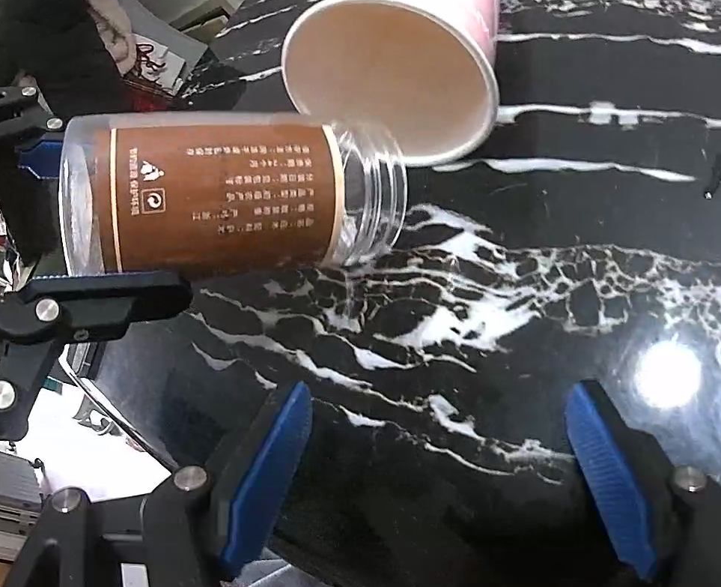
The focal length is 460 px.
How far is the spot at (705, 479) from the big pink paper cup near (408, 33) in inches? 6.3in.
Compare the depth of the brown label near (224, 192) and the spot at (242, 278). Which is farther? The spot at (242, 278).
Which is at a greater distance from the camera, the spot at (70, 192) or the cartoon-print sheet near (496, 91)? I'd need a view that shows the cartoon-print sheet, and this one doesn't.
